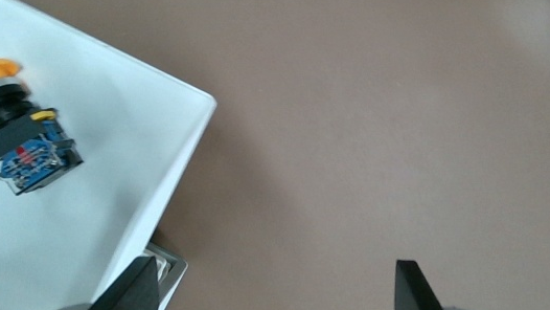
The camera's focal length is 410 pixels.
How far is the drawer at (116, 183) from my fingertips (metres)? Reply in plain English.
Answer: Approximately 0.166 metres.
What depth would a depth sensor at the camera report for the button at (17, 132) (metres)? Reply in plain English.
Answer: It's 0.244 metres away.
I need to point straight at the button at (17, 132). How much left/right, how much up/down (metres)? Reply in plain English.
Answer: 0.165 metres to the left and 0.044 metres up should do it.
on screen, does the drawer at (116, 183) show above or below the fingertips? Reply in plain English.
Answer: In the picture, the drawer at (116, 183) is above the fingertips.
